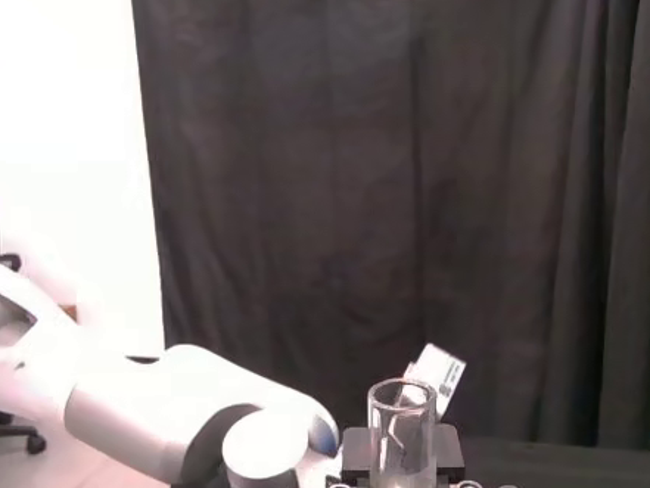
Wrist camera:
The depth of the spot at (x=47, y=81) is 2171 millimeters.
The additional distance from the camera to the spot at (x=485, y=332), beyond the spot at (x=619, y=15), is 325 millimeters.
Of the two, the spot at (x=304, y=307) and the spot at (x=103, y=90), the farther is the spot at (x=103, y=90).
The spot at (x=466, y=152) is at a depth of 1142 millimeters.
